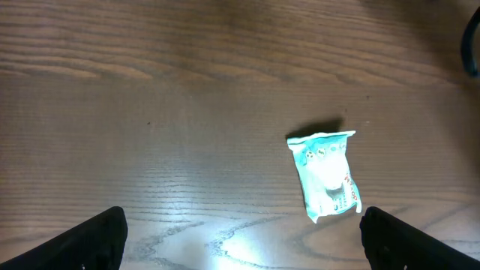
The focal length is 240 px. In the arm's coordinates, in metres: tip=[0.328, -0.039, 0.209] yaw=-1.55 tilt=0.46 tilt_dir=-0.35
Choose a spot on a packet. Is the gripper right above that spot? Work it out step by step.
Packet: at (319, 149)
Going straight down, the gripper lands at: (210, 157)
Gap right in the picture ≈ 0.138 m
Gap up in the picture ≈ 0.011 m
Picture right, in the arm's axes = (cos(yaw), sin(yaw)) = (cos(-1.55), sin(-1.55)) = (0.021, -1.000)
Picture up, in the arm's axes = (-sin(yaw), cos(yaw)) = (1.000, 0.021)
Move = gap right × picture right + gap up × picture up = 0.138 × (0.021, -1.000) + 0.011 × (1.000, 0.021) = (0.014, -0.138) m
New position = tip + move = (0.328, -0.039) + (0.014, -0.138) = (0.342, -0.177) m
Length of the move = √(0.014² + (-0.138)²) = 0.139 m
Lined up (within 0.02 m)? 0.139 ≥ 0.02, so no
